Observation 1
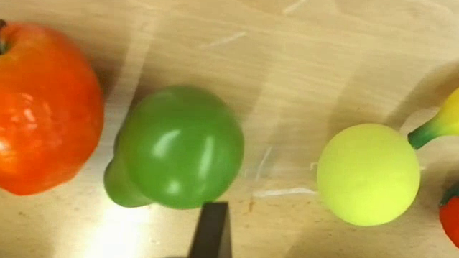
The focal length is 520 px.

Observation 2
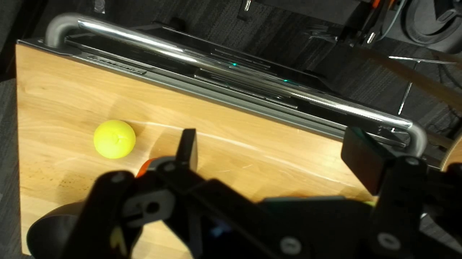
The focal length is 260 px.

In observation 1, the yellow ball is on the right.
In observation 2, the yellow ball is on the left.
